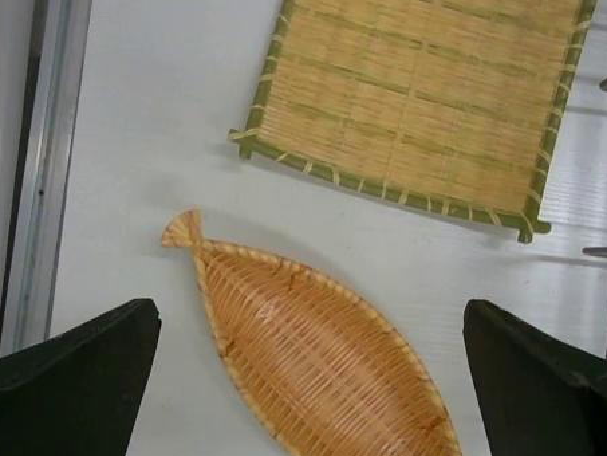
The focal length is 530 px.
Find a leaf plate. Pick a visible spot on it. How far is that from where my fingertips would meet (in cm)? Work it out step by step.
Where the fingertips would meet: at (316, 311), depth ≈ 14.9 cm
Leaf plate: at (327, 394), depth ≈ 36.4 cm
Ahead = object depth − fingertip depth = 36.4 − 14.9 = 21.5 cm
Right of the fingertips ≈ -0.1 cm
Down from the fingertips ≈ 8.1 cm
Straight-line distance = √(ahead² + right² + down²) = √(21.5² + (-0.1)² + 8.1²) = 23.0 cm
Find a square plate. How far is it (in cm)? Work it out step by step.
Location: (421, 66)
Edge pixels: (283, 3), (571, 84)
Size in pixels = √((571 − 283)² + (84 − 3)²) = 299 px
Actual size ≈ 21.0 cm
Distance = focal length × actual size ÷ size in pixels = 530 × 21.0 ÷ 299 = 37.2 cm
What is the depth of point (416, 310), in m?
0.375
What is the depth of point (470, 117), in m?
0.371
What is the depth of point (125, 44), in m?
0.374
